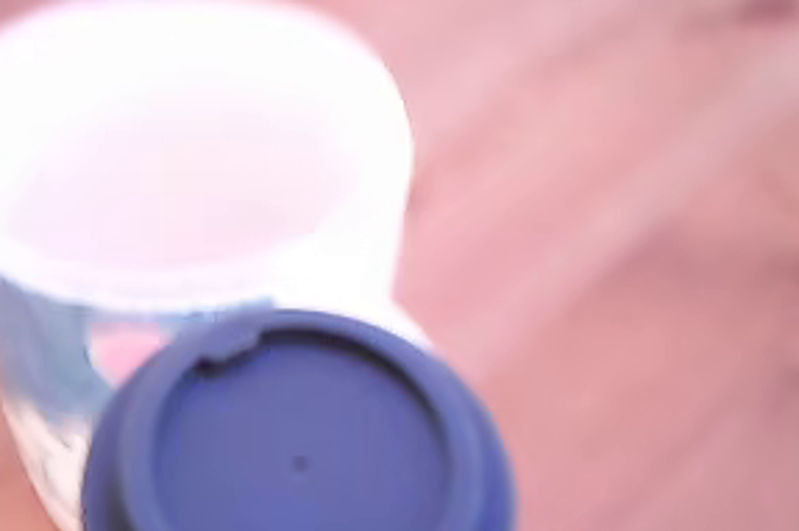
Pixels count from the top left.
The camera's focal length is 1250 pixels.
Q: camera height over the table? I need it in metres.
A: roughly 0.211 m
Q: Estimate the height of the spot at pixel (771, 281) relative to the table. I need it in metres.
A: roughly 0.000 m
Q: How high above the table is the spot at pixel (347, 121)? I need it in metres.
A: roughly 0.074 m
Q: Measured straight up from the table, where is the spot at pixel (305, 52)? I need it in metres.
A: roughly 0.079 m
